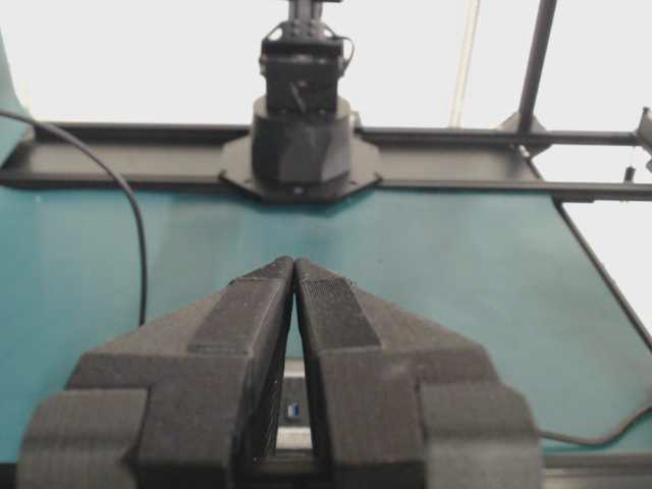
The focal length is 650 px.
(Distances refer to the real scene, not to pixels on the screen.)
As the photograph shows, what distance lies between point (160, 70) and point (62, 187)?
0.494m

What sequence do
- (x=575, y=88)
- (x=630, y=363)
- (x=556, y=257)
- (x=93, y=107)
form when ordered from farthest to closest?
(x=93, y=107) → (x=575, y=88) → (x=556, y=257) → (x=630, y=363)

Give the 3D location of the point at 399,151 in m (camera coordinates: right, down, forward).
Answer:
(0.116, -0.121, 0.875)

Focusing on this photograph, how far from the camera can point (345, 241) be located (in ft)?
2.235

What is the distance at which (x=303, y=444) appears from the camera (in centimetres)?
38.9

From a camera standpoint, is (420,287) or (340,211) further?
(340,211)

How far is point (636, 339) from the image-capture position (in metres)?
0.560

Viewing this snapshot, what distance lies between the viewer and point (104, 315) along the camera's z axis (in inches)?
22.54

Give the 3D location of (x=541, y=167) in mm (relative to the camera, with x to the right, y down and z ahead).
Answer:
(299, -96, 852)

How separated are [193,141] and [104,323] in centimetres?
38.8

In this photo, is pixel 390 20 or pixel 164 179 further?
pixel 390 20

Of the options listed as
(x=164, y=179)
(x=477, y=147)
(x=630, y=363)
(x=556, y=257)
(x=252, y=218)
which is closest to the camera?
(x=630, y=363)

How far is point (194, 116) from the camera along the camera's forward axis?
48.67 inches

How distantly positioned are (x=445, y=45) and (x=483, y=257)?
657 millimetres

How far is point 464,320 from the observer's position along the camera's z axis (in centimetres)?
57.8

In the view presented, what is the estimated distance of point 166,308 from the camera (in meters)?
0.582

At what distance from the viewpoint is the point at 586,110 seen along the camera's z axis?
113.7cm

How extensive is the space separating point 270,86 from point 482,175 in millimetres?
291

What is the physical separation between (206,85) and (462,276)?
2.440 ft

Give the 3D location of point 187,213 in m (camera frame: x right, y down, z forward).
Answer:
(-0.141, -0.030, 0.724)

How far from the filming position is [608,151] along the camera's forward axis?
0.902m

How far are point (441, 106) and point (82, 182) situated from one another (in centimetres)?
74.1

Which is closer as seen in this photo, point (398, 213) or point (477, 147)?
point (398, 213)
